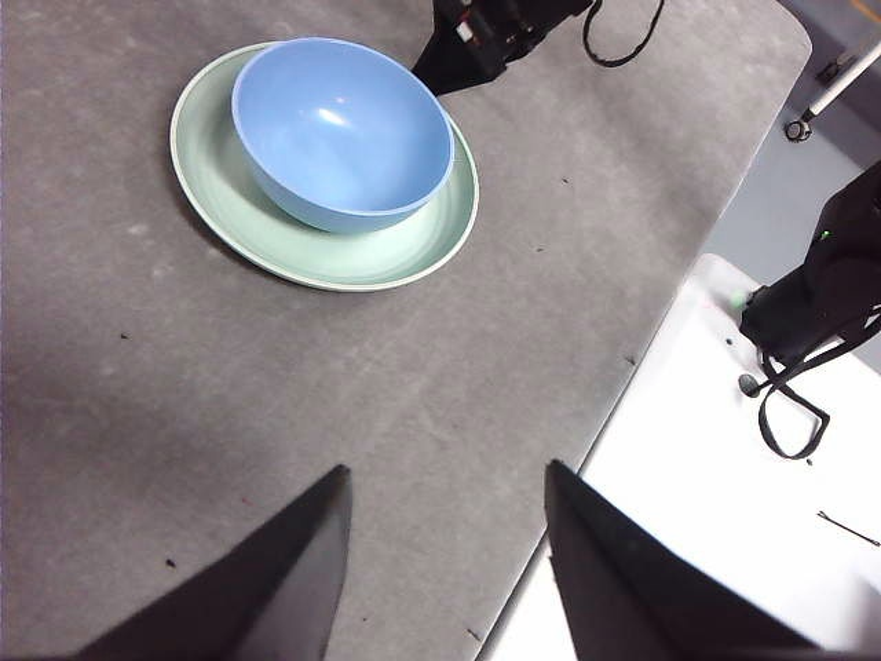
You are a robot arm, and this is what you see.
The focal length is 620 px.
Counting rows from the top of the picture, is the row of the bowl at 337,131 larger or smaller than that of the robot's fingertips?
smaller
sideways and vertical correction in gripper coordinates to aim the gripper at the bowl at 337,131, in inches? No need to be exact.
left 3 inches and up 2 inches
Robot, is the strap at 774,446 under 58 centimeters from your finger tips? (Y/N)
Y
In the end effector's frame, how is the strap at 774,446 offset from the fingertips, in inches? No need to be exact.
right 9 inches, down 7 inches and forward 12 inches
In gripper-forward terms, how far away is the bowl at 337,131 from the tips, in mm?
approximately 357 millimeters
